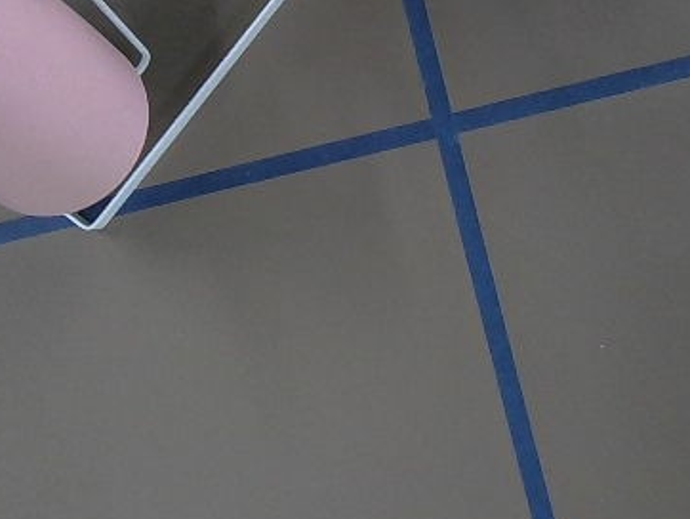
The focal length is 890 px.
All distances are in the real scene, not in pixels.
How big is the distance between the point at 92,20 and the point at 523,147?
212 mm

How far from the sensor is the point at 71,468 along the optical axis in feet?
1.384

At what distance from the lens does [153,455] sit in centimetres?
42.0

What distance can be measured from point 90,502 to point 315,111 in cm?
21.0

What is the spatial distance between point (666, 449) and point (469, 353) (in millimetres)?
98

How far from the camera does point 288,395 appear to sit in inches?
16.41

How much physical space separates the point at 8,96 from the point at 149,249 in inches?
5.81

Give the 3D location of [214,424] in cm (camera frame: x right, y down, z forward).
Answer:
(-6.0, 7.6, 41.8)

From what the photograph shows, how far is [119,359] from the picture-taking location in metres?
0.419

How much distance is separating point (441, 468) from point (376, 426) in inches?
1.38

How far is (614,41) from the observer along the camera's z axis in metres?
0.405

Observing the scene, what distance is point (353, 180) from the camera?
1.353 feet

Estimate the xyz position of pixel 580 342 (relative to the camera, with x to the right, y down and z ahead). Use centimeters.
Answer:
(10.8, 3.8, 41.1)

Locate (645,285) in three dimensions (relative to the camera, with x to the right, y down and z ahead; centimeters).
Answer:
(13.7, 1.2, 40.9)

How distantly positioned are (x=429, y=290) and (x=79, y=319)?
0.165 metres

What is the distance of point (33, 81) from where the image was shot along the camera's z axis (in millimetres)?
283

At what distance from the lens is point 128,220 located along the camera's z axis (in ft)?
1.369

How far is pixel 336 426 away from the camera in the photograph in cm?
41.6
